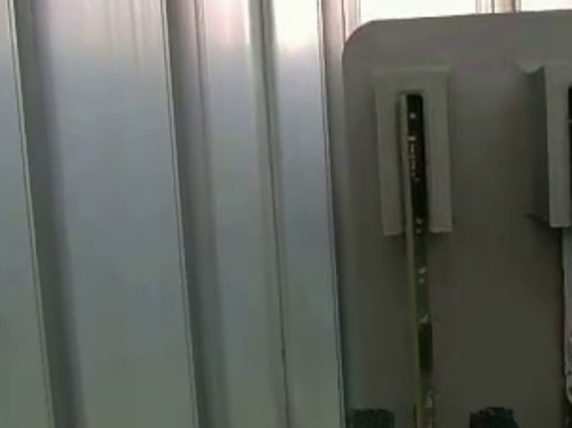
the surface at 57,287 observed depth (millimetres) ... 211
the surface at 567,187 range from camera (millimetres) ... 155
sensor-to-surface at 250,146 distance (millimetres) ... 198
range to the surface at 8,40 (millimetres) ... 206
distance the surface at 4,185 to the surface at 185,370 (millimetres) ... 69
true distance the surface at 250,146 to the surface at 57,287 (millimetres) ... 65
